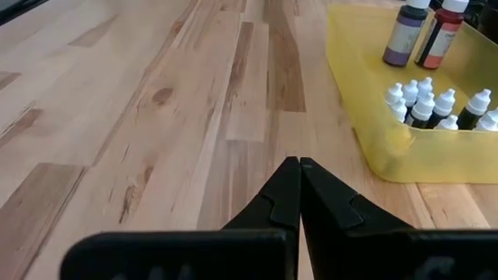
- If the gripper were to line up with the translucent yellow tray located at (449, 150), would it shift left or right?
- That's right.
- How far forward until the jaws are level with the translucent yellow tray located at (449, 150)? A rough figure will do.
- About 0.11 metres along the axis.
